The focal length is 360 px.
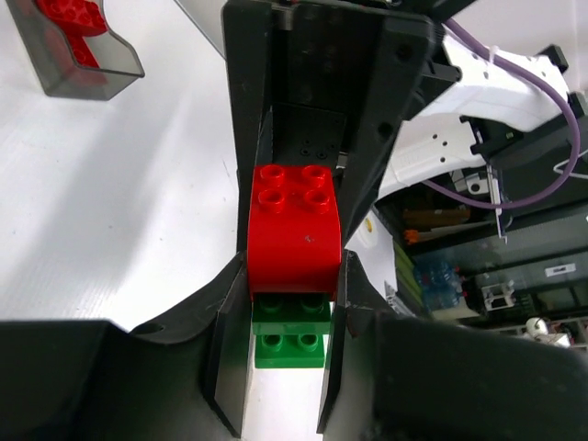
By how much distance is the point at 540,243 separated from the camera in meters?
4.11

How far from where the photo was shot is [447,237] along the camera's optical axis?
432.7cm

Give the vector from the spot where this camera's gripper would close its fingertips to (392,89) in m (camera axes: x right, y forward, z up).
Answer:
(0.049, 0.007, 0.075)

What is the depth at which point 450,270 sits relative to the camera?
4.25 m

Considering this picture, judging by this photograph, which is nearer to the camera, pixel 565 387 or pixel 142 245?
pixel 565 387

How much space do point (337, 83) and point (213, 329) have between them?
13.8cm

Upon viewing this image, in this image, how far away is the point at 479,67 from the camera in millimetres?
316

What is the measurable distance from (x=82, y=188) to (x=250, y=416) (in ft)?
1.19

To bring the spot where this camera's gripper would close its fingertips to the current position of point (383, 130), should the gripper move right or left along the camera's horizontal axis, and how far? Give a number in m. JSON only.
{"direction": "right", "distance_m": 0.048}

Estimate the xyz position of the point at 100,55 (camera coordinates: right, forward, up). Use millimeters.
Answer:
(-215, 397, 187)

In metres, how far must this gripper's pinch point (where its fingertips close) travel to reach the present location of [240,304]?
0.06

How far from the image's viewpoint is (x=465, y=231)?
425.4cm

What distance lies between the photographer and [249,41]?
15.4cm

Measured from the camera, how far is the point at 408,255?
445.2 cm

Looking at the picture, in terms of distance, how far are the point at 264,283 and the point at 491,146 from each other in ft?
1.43

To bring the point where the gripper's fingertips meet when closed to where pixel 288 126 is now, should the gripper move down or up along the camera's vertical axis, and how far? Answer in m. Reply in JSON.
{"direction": "up", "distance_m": 0.070}

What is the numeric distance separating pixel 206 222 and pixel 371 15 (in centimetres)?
39.0

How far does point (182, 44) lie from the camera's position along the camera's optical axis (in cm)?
57.3

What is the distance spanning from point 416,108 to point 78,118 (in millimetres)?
342

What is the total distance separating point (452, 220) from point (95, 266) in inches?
174.65

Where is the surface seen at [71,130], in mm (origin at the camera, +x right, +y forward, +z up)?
(-231, 371, 96)

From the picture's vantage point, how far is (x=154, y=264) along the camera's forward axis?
1.340 feet

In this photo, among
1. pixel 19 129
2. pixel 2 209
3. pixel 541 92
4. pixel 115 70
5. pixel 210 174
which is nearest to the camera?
pixel 2 209

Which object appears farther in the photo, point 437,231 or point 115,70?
point 437,231

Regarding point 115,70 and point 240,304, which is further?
point 115,70

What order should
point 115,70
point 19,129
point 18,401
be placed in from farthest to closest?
point 115,70, point 19,129, point 18,401

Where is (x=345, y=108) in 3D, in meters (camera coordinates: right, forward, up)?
(0.026, 0.184, 0.059)
